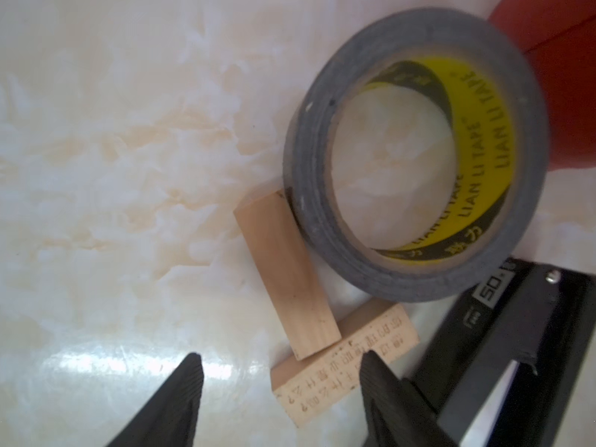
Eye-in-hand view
**Judging by the picture, is the gripper right of the black stapler near [522, 348] or left of it?**
left

**Answer up or down. In the frame, which way is the black stapler near [522, 348] from the plain block near [287, 274]?**
down

**From the viewpoint of the camera, is the grey tape roll near [407, 278] to the right or left of the plain block near [287, 274]?**
right

